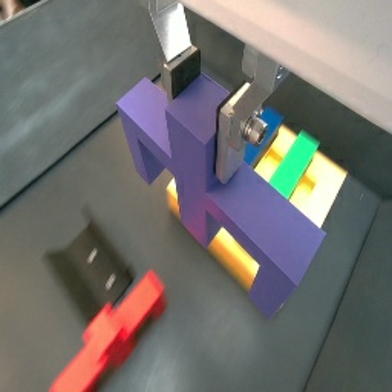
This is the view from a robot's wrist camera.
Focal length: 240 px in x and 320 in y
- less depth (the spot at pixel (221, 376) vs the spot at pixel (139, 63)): The spot at pixel (221, 376).
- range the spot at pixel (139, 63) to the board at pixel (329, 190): 47.4 cm.
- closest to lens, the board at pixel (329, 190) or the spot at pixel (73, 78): The board at pixel (329, 190).
